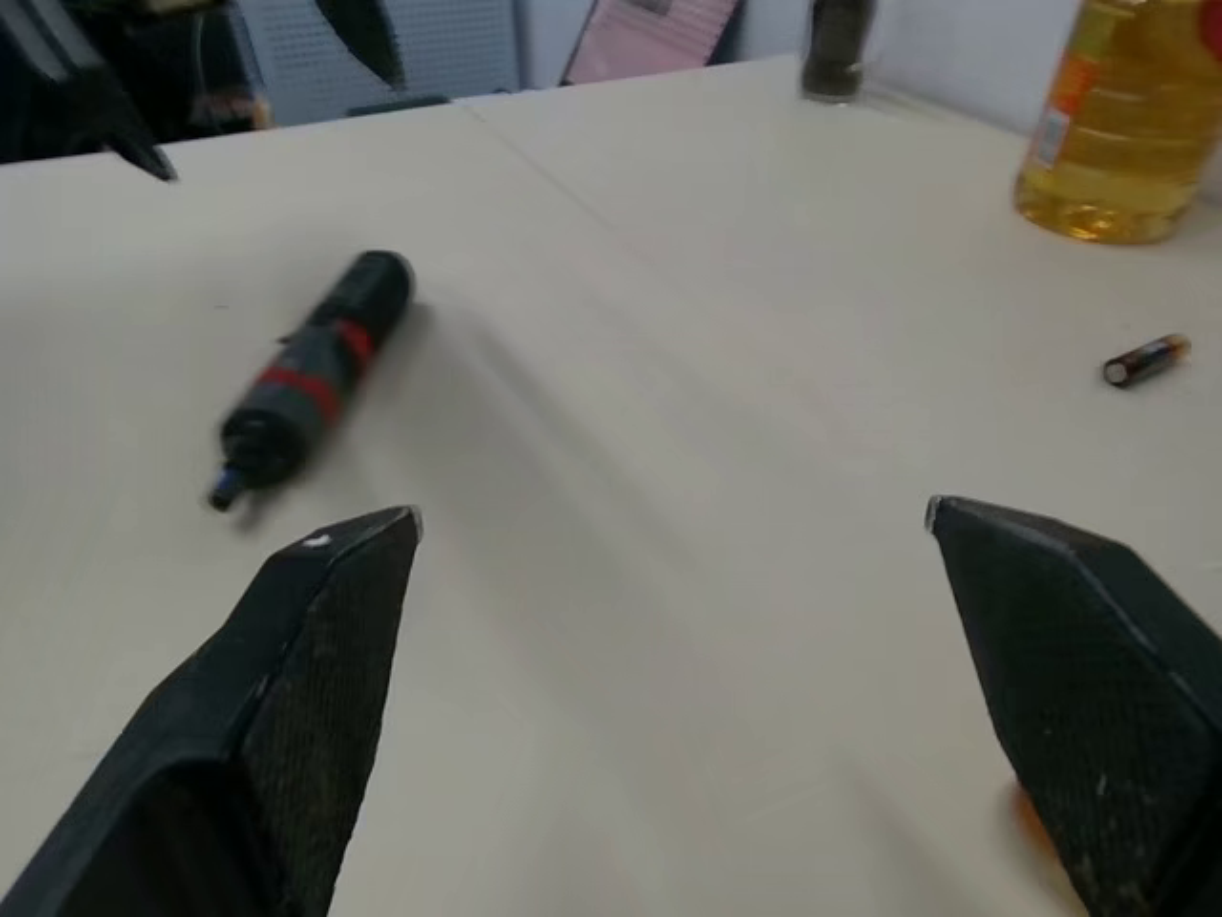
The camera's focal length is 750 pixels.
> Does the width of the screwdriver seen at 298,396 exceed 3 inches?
no
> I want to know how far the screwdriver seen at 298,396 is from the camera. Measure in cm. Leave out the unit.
30.2
